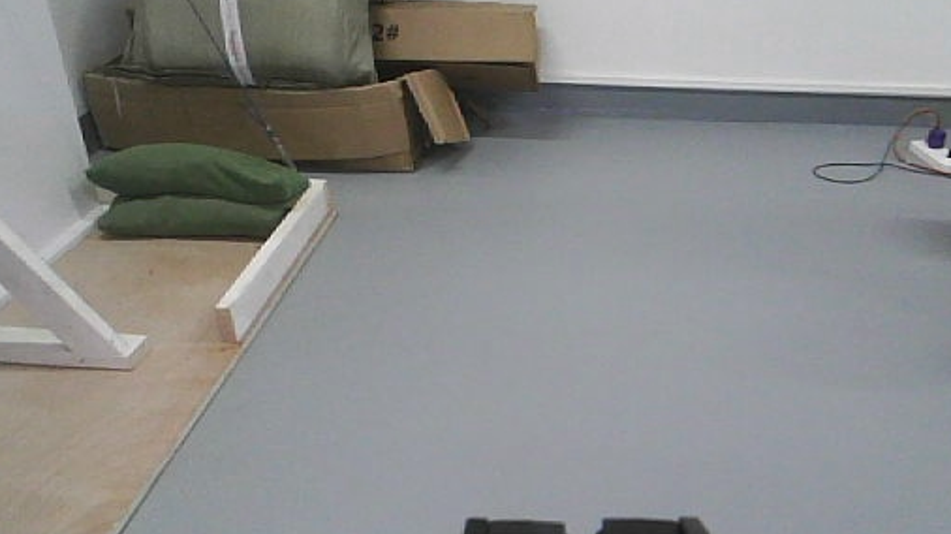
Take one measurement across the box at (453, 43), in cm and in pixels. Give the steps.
Physical size ≈ 22.9 cm
Edge pixels: (452, 83), (455, 3)
Size in the image = √((455 - 452)² + (83 - 3)²) = 80 px
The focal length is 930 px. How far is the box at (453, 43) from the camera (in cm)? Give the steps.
Depth = focal length · physical size / size in the image = 930 · 22.9 / 80 = 266.2 cm
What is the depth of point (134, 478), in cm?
149.1
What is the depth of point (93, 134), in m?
2.750
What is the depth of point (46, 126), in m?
2.104
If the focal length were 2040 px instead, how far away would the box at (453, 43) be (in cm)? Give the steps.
Depth = focal length · physical size / size in the image = 2040 · 22.9 / 80 = 584.0 cm
